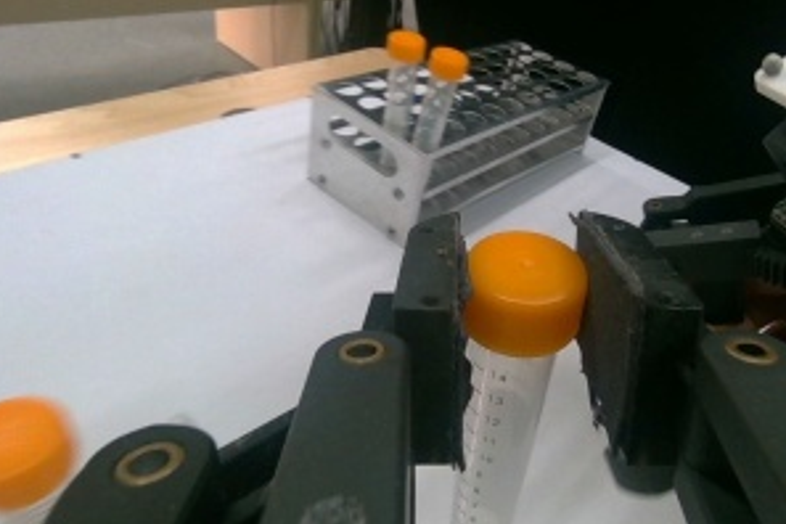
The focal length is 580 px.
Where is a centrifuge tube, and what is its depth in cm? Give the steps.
Location: (445, 59)
Edge pixels: (430, 150), (451, 49)
Size in pixels = √((451 - 430)² + (150 - 49)²) = 103 px
Physical size ≈ 6.1 cm
Depth = focal length · physical size / size in pixels = 580 · 6.1 / 103 = 34.3 cm
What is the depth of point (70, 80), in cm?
175.7
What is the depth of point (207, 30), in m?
2.26
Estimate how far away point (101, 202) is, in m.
0.36
